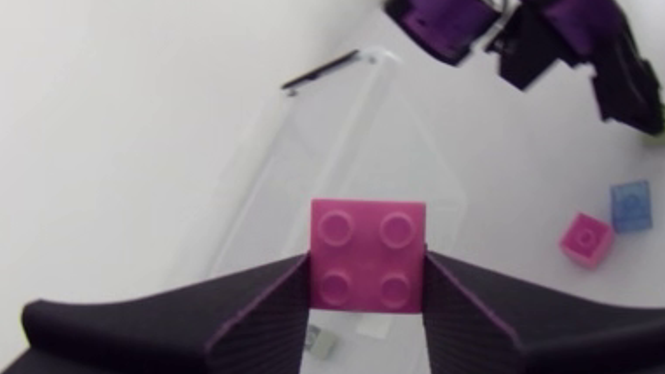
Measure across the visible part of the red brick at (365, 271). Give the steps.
True size ~ 3.0 cm
Opposite edges: (364, 312), (368, 202)
Apparent size = sqrt((368 - 364)**2 + (312 - 202)**2) = 110 px
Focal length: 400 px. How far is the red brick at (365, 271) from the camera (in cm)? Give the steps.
Depth = focal length * true size / apparent size = 400 * 3.0 / 110 = 10.9 cm
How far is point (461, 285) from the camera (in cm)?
7.2
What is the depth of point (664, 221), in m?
0.233
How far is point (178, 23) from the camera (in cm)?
69.4
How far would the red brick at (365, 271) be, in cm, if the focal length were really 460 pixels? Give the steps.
Depth = focal length * true size / apparent size = 460 * 3.0 / 110 = 12.5 cm
